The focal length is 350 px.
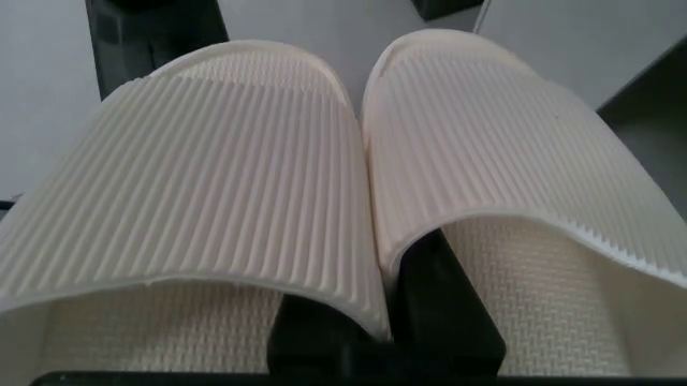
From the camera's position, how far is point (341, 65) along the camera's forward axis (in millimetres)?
807

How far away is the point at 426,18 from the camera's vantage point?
0.856 metres

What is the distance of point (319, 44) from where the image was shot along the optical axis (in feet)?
2.710

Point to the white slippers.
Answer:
[216,172]
